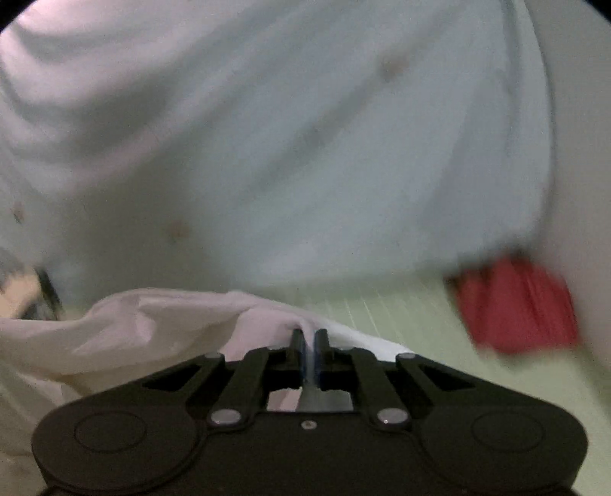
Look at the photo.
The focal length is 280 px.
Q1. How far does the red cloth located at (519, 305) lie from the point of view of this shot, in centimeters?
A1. 43.7

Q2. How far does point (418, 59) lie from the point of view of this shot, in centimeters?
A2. 38.3

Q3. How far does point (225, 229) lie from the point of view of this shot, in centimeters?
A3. 48.4

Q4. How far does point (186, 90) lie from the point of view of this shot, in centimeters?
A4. 36.2

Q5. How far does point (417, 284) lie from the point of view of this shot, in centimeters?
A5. 63.1

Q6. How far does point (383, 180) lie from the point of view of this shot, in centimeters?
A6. 48.5

